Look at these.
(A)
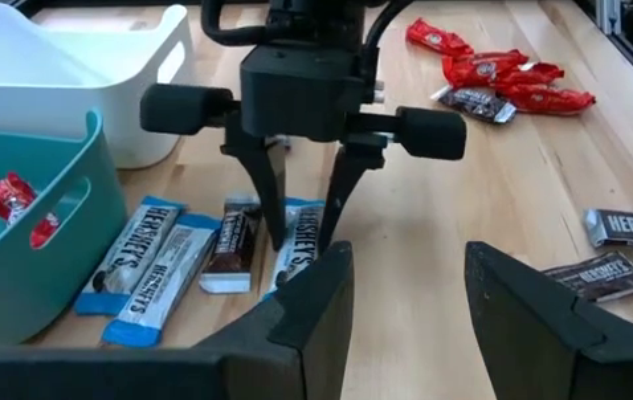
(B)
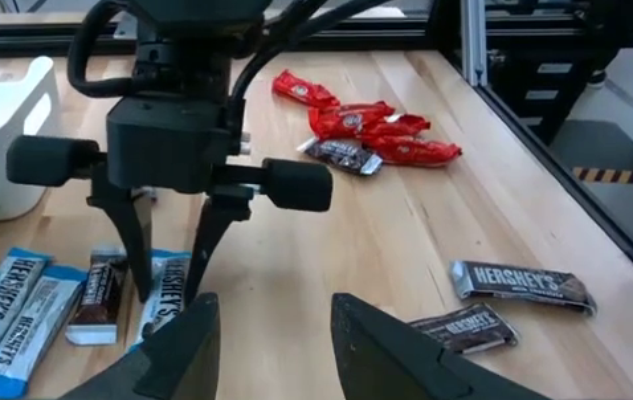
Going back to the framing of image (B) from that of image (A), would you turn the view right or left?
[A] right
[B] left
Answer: A
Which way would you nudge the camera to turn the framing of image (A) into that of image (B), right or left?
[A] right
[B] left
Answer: A
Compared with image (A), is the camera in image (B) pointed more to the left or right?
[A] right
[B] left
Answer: A
